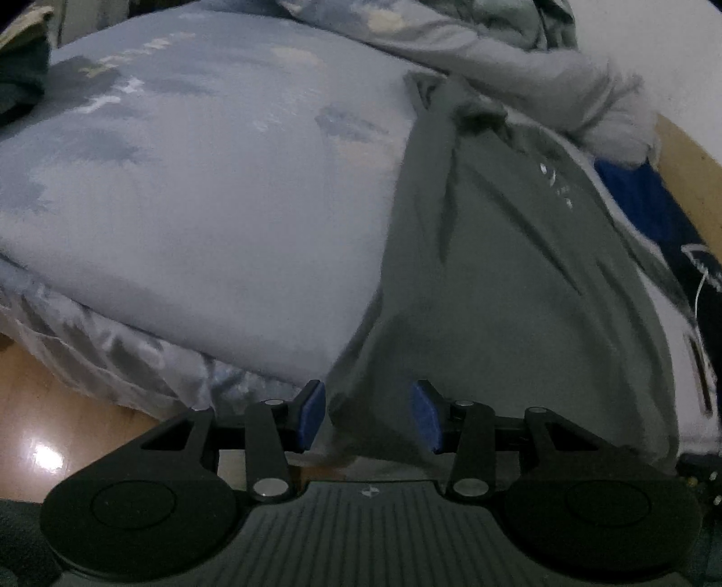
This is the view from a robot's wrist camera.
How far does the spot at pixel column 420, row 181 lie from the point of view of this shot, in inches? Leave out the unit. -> 10.1
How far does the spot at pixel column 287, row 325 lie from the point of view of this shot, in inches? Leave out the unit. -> 6.6
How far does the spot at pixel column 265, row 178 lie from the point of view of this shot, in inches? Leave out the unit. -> 8.7
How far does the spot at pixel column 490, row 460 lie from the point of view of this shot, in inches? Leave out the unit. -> 2.7
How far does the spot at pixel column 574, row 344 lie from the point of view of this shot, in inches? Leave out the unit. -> 9.1
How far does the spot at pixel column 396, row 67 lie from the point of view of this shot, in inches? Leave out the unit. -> 21.1
